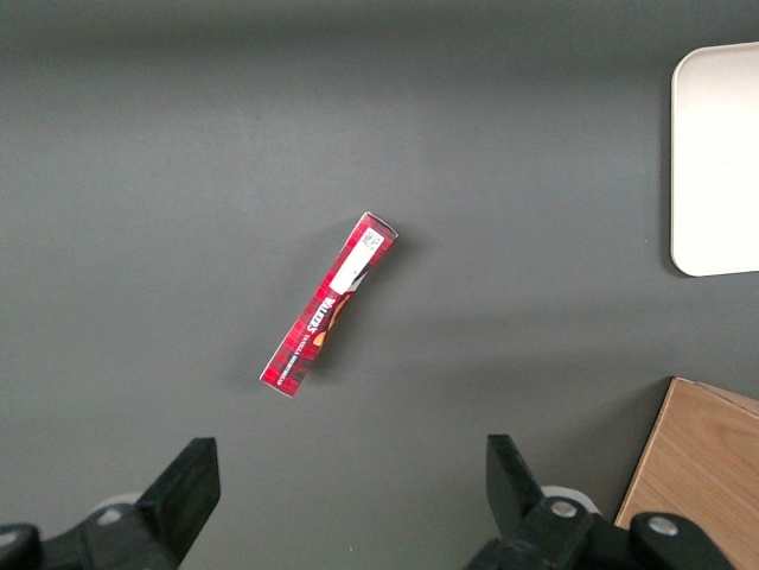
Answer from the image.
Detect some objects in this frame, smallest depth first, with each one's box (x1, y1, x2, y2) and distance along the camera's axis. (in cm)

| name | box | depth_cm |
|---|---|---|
| red snack bar box | [261, 213, 397, 397] | 47.7 |
| white plastic tray | [671, 43, 759, 276] | 53.5 |

